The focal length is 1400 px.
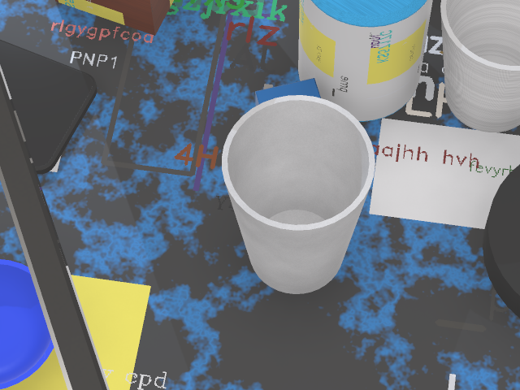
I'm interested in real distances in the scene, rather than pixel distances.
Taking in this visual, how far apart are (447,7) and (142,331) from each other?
0.248 metres

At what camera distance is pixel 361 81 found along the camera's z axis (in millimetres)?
795

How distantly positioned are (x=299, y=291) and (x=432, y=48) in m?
0.184

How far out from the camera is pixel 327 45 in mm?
774

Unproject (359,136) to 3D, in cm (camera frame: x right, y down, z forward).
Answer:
(5.1, -3.0, 71.6)

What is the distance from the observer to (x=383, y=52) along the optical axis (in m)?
0.769

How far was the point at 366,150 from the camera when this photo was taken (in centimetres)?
71.1

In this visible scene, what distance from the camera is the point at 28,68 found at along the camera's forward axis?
851 mm

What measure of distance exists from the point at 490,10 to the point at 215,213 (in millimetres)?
200

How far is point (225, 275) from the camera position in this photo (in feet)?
2.612

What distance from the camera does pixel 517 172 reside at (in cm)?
79.6

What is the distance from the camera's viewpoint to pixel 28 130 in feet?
2.727

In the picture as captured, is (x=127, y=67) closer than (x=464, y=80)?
No

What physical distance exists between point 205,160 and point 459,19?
0.170m

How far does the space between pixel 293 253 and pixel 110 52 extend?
8.46 inches

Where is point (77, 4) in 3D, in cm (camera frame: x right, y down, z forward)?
(-11.4, -11.9, 87.4)

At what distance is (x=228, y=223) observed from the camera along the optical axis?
0.811 m

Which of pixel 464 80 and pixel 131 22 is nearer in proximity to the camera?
pixel 464 80

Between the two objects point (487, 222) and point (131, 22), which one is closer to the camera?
point (487, 222)

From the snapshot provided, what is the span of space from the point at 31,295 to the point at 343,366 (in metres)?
0.178

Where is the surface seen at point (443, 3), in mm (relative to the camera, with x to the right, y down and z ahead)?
(101, -105, 772)
